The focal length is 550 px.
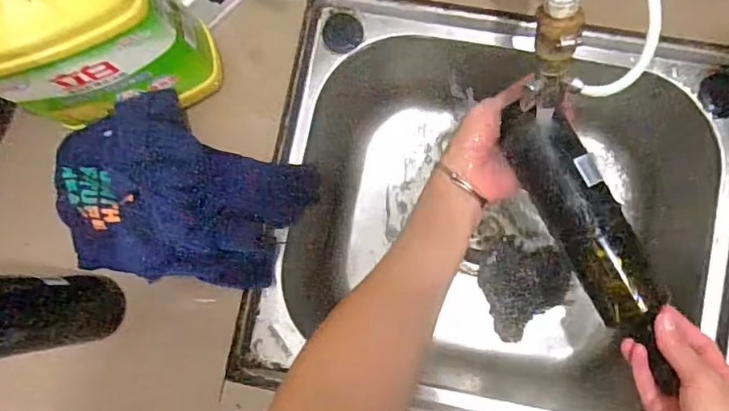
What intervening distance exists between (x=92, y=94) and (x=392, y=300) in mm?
275

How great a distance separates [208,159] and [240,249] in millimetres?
85

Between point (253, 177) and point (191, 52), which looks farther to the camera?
point (253, 177)

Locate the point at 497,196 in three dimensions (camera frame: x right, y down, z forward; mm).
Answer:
(116, -8, 475)

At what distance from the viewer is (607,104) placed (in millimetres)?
630

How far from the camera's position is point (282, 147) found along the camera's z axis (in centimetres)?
52.7

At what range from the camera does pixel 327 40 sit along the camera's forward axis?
1.790ft

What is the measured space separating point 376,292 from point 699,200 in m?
0.36

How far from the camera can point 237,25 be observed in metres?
0.53

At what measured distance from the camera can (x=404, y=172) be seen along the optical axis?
2.299ft

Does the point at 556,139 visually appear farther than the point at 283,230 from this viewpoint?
No

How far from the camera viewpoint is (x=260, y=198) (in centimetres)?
51.9

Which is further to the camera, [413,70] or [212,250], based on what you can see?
[413,70]

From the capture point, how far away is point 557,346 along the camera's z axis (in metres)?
0.64

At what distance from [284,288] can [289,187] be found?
3.82 inches

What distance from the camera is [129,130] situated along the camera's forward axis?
0.48 metres

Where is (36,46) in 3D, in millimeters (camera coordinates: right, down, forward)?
(-205, -100, 364)

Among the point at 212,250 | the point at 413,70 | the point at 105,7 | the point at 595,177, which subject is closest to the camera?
the point at 105,7

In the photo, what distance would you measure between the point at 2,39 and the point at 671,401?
0.52 metres

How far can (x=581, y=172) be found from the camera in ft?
1.45

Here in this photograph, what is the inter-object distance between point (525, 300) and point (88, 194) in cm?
45.8

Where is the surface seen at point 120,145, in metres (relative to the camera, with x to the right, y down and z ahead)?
(-0.204, -0.050, 0.480)

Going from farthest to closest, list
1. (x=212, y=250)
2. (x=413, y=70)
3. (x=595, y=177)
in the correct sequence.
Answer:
(x=413, y=70), (x=212, y=250), (x=595, y=177)
